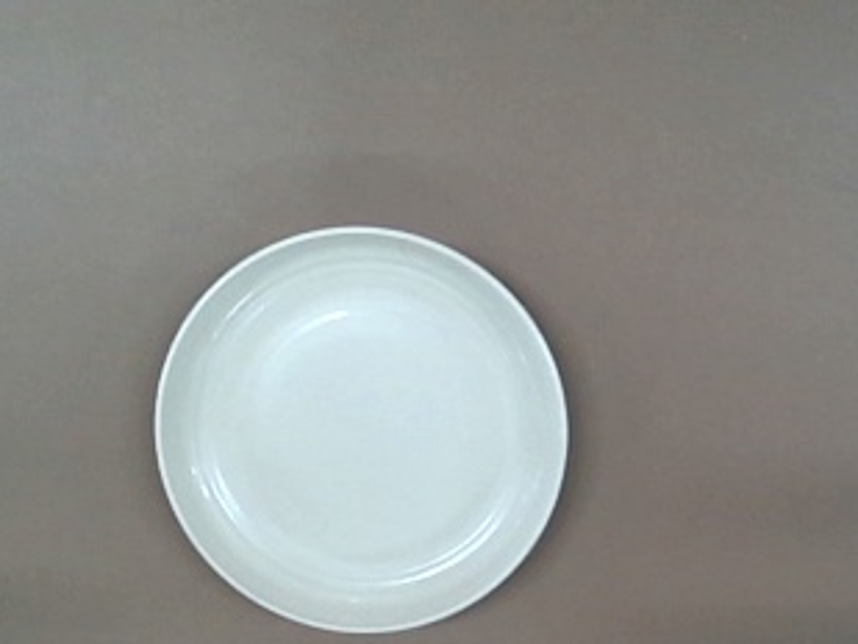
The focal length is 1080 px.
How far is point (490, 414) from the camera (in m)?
0.54
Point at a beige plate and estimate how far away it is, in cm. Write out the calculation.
Location: (362, 428)
Opposite edges: (215, 283), (508, 576)
Span in the image = sqrt((508 - 215)**2 + (576 - 283)**2) = 414 px
Actual span ~ 20.0 cm
Distance from the camera = focal length * actual span / span in the image = 1080 * 20.0 / 414 = 52.2 cm
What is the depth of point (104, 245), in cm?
52.9
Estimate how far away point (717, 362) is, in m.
0.53
